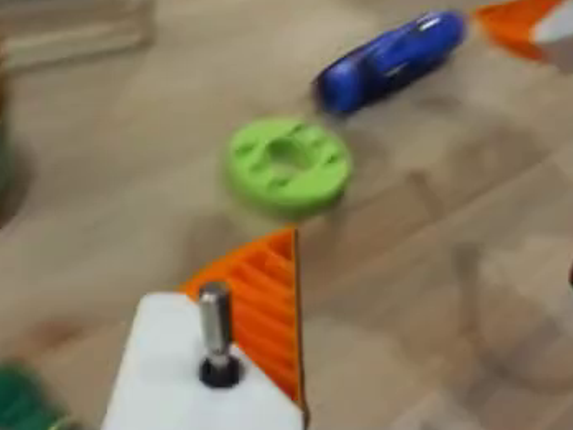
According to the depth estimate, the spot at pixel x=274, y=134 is 44.5 cm from the camera.
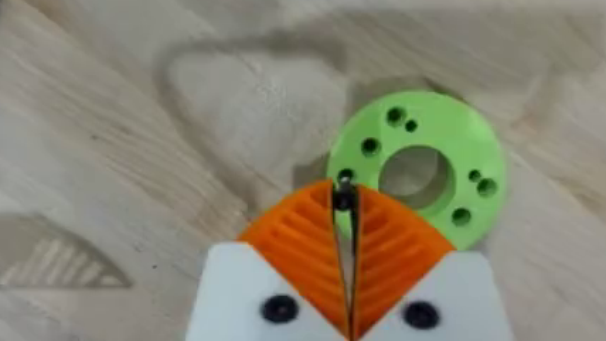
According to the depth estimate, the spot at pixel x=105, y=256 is 29.1 cm from the camera.
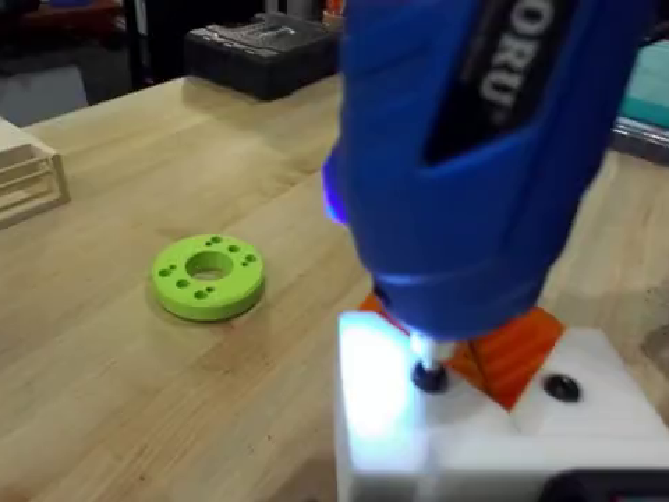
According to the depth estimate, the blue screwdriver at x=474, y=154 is 9.8 cm from the camera.
